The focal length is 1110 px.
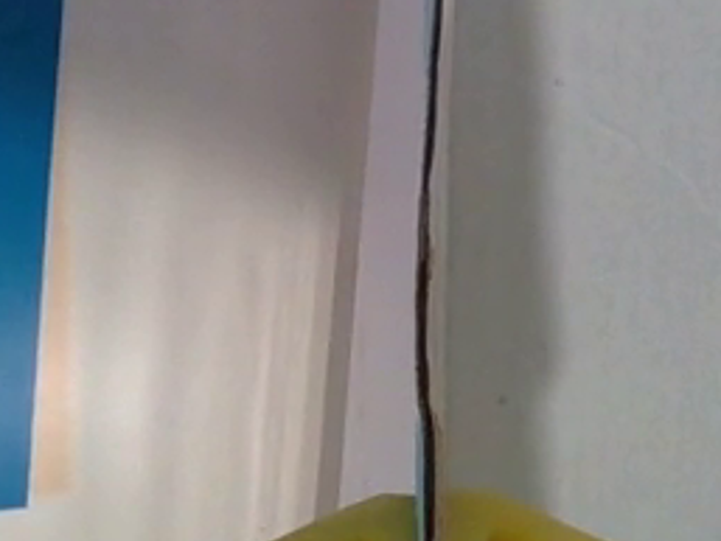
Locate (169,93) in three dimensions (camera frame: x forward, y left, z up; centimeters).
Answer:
(45.8, 7.9, 7.4)

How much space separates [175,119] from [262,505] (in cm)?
18.1

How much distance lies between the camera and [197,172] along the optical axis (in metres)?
0.471

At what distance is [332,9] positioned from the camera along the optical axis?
480 millimetres

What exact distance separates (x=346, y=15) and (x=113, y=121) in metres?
0.113

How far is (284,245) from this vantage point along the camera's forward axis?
495mm

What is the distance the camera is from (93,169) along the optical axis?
0.452 m

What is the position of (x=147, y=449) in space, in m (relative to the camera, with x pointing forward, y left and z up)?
(0.488, 0.091, -0.075)

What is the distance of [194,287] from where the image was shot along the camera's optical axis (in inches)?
18.95

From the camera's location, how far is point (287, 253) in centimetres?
49.7

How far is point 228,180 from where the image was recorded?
477mm

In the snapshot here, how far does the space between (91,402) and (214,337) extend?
0.057m

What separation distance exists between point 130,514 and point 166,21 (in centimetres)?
21.1

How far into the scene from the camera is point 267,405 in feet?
1.665

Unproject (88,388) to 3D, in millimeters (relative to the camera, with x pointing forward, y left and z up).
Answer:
(471, 112, -48)

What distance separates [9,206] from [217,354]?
11.0cm

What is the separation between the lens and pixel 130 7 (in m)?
0.444

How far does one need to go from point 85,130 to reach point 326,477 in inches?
7.49
